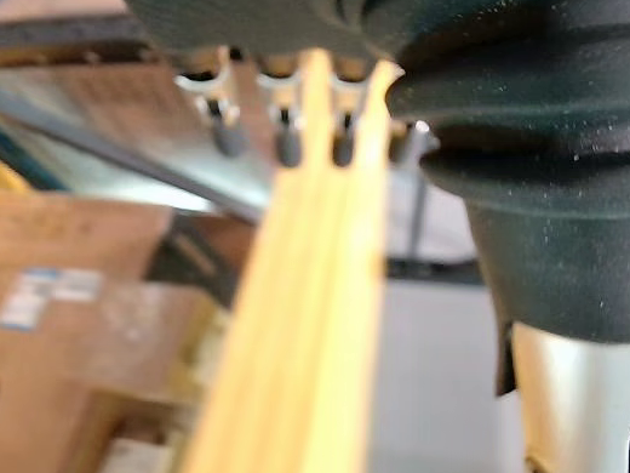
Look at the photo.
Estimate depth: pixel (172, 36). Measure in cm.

That's 9.0 centimeters.

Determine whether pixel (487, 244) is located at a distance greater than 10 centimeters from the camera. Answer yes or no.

No.

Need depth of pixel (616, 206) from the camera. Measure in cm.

5.4 centimeters from the camera.

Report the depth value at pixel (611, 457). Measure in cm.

It's 6.8 centimeters away.

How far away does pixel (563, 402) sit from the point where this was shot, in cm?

Approximately 7.0 centimeters.

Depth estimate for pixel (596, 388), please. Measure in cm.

About 6.7 centimeters.

